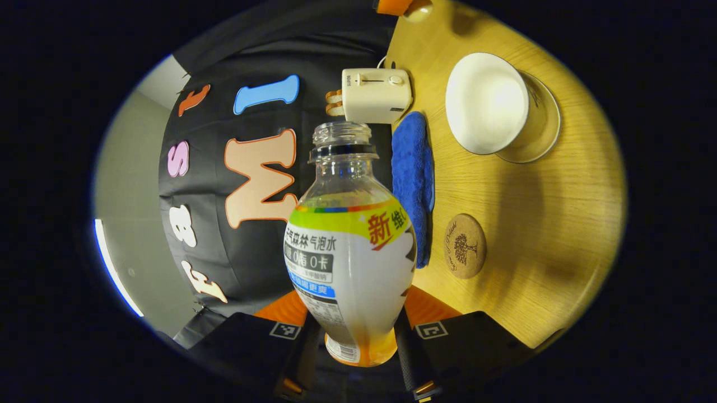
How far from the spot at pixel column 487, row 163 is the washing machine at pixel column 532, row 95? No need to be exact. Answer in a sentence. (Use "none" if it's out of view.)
none
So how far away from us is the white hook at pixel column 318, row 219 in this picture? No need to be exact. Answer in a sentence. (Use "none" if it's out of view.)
none
Does this frame include the bottle? True or false?
True.
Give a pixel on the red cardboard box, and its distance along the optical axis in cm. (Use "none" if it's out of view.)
none
